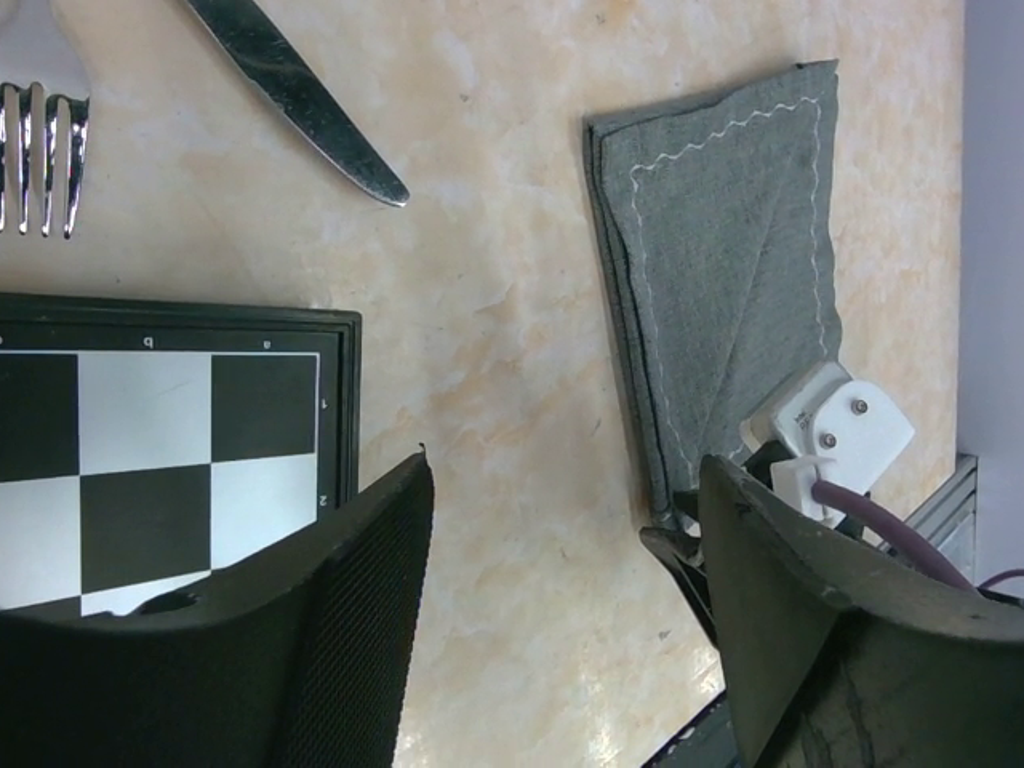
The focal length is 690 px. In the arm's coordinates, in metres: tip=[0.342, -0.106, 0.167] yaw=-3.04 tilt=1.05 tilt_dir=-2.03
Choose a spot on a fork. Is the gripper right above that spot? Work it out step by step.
Fork: at (29, 56)
Going straight down, the gripper lands at: (316, 424)
Gap right in the picture ~ -0.078 m
Gap up in the picture ~ 0.107 m
Picture right, in the arm's axes = (cos(yaw), sin(yaw)) = (cos(-3.04), sin(-3.04)) = (-0.995, -0.101)
Picture up, in the arm's axes = (-sin(yaw), cos(yaw)) = (0.101, -0.995)
Move = gap right * picture right + gap up * picture up = -0.078 * (-0.995, -0.101) + 0.107 * (0.101, -0.995) = (0.088, -0.099) m
New position = tip + move = (0.342, -0.106) + (0.088, -0.099) = (0.430, -0.205) m
Length of the move = sqrt(0.088**2 + (-0.099)**2) = 0.132 m
Lined up (within 0.02 m)? 0.132 >= 0.02, so no
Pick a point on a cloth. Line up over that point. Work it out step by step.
Cloth: at (708, 164)
Going straight down, the gripper lands at: (316, 424)
Gap right in the picture ~ 0.238 m
Gap up in the picture ~ 0.136 m
Picture right, in the arm's axes = (cos(yaw), sin(yaw)) = (cos(-3.04), sin(-3.04)) = (-0.995, -0.101)
Picture up, in the arm's axes = (-sin(yaw), cos(yaw)) = (0.101, -0.995)
Move = gap right * picture right + gap up * picture up = 0.238 * (-0.995, -0.101) + 0.136 * (0.101, -0.995) = (-0.223, -0.159) m
New position = tip + move = (0.342, -0.106) + (-0.223, -0.159) = (0.119, -0.265) m
Length of the move = sqrt((-0.223)**2 + (-0.159)**2) = 0.274 m
Already lined up (within 0.02 m)? 0.274 >= 0.02, so no
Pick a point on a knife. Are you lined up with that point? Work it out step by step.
Knife: at (260, 40)
Going straight down, the gripper lands at: (316, 424)
Gap right in the picture ~ -0.015 m
Gap up in the picture ~ 0.131 m
Picture right, in the arm's axes = (cos(yaw), sin(yaw)) = (cos(-3.04), sin(-3.04)) = (-0.995, -0.101)
Picture up, in the arm's axes = (-sin(yaw), cos(yaw)) = (0.101, -0.995)
Move = gap right * picture right + gap up * picture up = -0.015 * (-0.995, -0.101) + 0.131 * (0.101, -0.995) = (0.028, -0.129) m
New position = tip + move = (0.342, -0.106) + (0.028, -0.129) = (0.370, -0.235) m
Length of the move = sqrt(0.028**2 + (-0.129)**2) = 0.132 m
Lined up (within 0.02 m)? 0.132 >= 0.02, so no
